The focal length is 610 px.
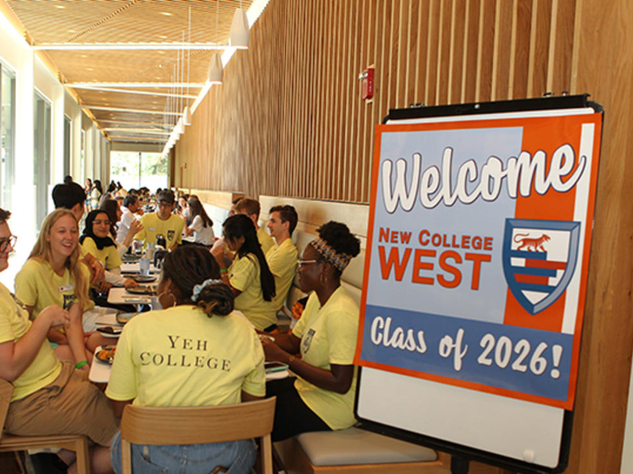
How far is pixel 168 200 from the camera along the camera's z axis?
722cm

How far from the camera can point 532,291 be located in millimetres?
1867

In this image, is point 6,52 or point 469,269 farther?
point 6,52

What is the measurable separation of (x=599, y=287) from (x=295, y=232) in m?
3.86

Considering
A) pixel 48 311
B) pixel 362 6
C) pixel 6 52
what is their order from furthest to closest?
pixel 6 52
pixel 362 6
pixel 48 311

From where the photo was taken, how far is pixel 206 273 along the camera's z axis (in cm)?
228

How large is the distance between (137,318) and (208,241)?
257 inches

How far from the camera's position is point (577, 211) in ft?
5.99

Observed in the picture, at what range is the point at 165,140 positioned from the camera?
130 ft

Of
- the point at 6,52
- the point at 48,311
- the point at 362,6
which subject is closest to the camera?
the point at 48,311

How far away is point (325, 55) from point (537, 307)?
447 centimetres

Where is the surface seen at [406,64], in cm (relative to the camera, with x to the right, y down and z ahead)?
(58, -112, 393)

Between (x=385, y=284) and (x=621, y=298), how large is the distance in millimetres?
826

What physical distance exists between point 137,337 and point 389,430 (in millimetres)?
941

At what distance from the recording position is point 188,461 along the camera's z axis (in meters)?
2.08

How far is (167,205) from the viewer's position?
285 inches

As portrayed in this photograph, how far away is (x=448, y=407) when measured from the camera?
203 cm

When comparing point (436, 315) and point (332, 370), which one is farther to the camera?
point (332, 370)

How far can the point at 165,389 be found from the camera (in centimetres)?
207

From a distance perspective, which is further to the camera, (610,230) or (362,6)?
(362,6)

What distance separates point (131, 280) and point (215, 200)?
8624 millimetres

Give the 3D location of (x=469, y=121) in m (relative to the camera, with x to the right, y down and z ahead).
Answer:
(0.50, -0.38, 2.00)

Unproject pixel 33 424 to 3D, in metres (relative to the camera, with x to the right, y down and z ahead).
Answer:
(-1.18, 0.78, 2.49)
